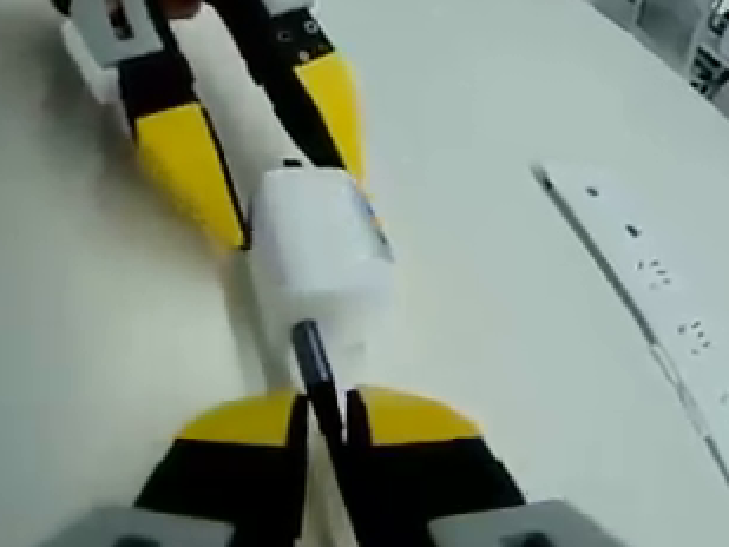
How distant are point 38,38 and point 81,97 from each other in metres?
0.07

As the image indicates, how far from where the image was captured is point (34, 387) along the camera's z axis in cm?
11.4

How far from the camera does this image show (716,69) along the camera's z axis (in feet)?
5.78

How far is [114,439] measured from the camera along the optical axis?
4.55 inches

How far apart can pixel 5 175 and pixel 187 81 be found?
8.6cm

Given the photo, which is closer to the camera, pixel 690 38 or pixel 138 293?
pixel 138 293

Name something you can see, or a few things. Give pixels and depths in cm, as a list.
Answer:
- black Type-C plug [312, 359]: 13.4 cm
- adapter [319, 251]: 13.8 cm

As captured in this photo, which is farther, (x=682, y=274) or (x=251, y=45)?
(x=682, y=274)

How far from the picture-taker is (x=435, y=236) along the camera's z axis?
21.2cm

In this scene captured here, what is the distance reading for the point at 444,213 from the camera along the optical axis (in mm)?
224

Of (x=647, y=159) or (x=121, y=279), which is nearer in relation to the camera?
(x=121, y=279)

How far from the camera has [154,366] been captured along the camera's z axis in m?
0.13

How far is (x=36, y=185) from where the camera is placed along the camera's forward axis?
15.5 centimetres

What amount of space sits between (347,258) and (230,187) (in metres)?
0.04

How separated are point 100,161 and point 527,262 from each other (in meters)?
0.19

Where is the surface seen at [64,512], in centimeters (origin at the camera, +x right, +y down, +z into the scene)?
(-7.1, 6.4, 9.8)

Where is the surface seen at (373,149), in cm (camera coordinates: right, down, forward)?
(0.5, -6.1, 24.1)

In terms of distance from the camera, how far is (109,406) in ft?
0.40
